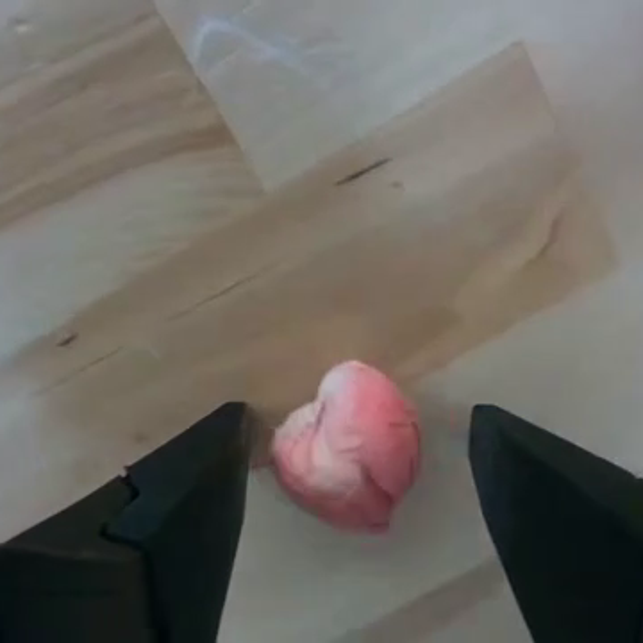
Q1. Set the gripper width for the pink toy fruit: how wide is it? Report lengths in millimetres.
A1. Maybe 26 millimetres.

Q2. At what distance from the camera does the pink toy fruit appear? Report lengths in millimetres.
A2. I'd say 97 millimetres.

